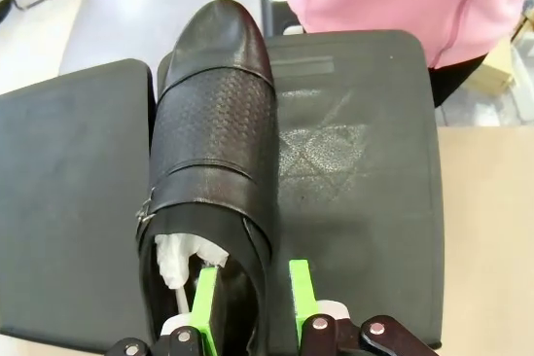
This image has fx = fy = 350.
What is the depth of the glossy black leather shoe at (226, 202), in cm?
19.3
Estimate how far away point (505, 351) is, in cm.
26.7
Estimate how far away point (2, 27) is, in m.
1.933
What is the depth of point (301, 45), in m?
0.253
